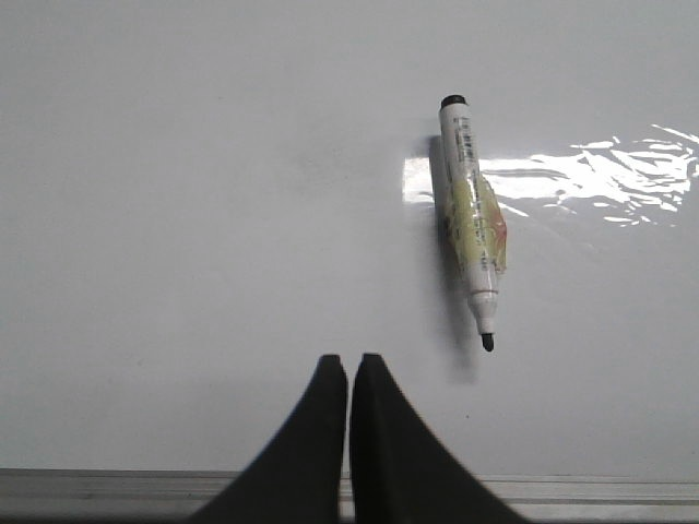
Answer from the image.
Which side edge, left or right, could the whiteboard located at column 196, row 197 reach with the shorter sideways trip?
left
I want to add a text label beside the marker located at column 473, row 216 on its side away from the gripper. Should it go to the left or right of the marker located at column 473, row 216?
right
